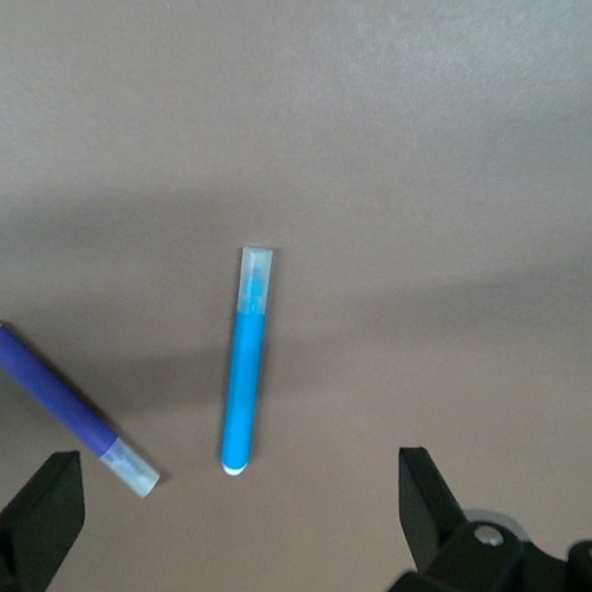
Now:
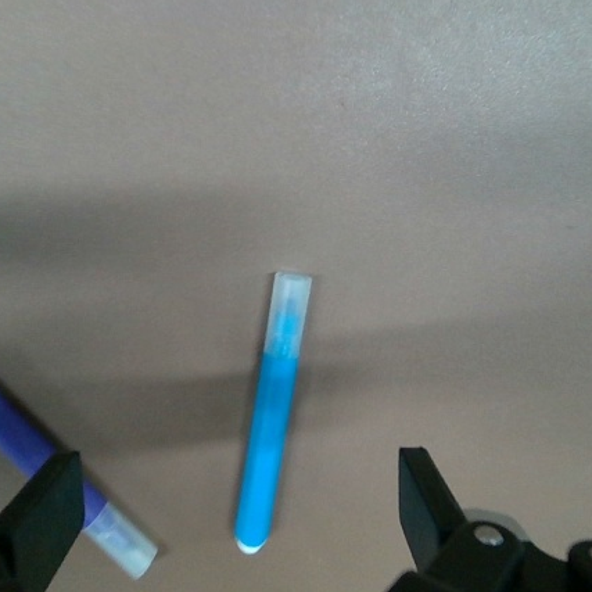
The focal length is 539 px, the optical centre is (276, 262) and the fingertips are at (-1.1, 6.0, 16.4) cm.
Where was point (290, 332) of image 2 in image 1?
[257, 294]
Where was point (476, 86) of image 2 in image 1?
[397, 92]
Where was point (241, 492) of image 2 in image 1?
[225, 425]
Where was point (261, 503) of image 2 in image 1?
[240, 436]
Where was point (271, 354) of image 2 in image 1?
[242, 312]
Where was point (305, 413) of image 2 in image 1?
[274, 361]
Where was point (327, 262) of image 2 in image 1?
[285, 237]
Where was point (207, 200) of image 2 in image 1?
[186, 191]
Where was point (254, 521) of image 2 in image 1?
[236, 450]
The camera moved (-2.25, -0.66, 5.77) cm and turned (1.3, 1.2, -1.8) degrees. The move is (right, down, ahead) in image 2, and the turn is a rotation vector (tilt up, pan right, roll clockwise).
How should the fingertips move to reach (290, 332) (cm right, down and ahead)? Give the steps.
Match in image 1: (257, 294)
Lens distortion: small
Without the rotation = (257, 294) rotated by (-1.3, -1.2, 1.8) degrees = (244, 306)
Shift in x = 244 - 290 = -46 px
Pixels from centre = 244 - 276 = -32 px
Depth = (focal length * move right - pixels from centre * move ahead) / shift = (539 * (-2.25) - (-32) * 5.77) / (-46) = (-1212.75 - (-184.64)) / (-46) = -1028.11 / (-46) = 22.4 cm
Right of the camera = (x - centre x) * depth / focal length = (290 - 276) * 22.4 / 539 = 0.6 cm
Down from the camera = (y - centre y) * depth / focal length = (332 - 262) * 22.4 / 539 = 2.9 cm
Offset = (right, down, depth) - fingertips = (0.6, 2.9, 22.4) - (-1.1, 6.0, 16.4) = (1.7, -3.1, 6.0) cm
Between the fingers? no
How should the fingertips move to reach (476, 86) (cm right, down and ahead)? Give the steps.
Match in image 1: (397, 92)
Lens distortion: small
Without the rotation = (397, 92) rotated by (-1.3, -1.2, 1.8) degrees = (389, 110)
Shift in x = 389 - 476 = -87 px
Pixels from centre = 389 - 276 = 113 px
Depth = (focal length * move right - pixels from centre * move ahead) / shift = (539 * (-2.25) - 113 * 5.77) / (-87) = (-1212.75 - 652.01) / (-87) = -1864.76 / (-87) = 21.4 cm
Right of the camera = (x - centre x) * depth / focal length = (476 - 276) * 21.4 / 539 = 7.9 cm
Down from the camera = (y - centre y) * depth / focal length = (86 - 262) * 21.4 / 539 = -7.0 cm
Offset = (right, down, depth) - fingertips = (7.9, -7.0, 21.4) - (-1.1, 6.0, 16.4) = (9.0, -13.0, 5.0) cm
Between the fingers? no
